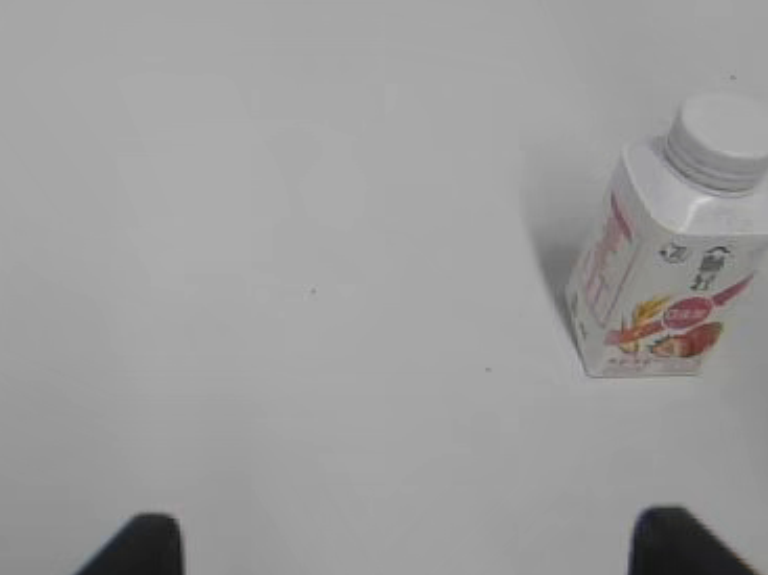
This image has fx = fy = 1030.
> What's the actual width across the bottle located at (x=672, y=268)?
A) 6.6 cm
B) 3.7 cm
A) 6.6 cm
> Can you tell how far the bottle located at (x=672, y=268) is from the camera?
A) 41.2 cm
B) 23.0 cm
A) 41.2 cm
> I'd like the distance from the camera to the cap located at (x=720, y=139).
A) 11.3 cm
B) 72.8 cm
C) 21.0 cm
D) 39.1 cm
D) 39.1 cm
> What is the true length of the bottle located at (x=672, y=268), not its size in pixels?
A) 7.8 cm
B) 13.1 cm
B) 13.1 cm
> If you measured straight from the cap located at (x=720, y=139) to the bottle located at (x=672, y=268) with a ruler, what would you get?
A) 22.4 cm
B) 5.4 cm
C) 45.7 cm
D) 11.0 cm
B) 5.4 cm
